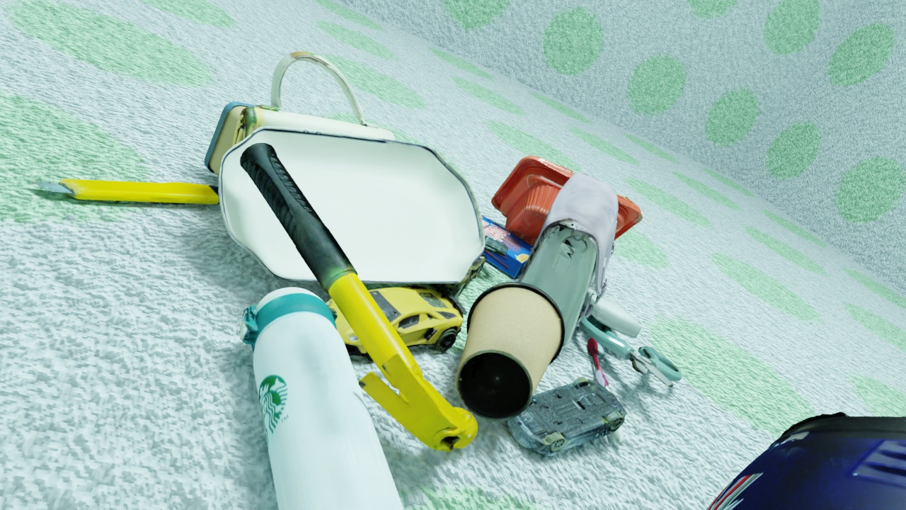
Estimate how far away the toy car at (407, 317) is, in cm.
58.6
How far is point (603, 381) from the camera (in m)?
0.670
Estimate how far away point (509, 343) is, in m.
0.517
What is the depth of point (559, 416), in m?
0.554
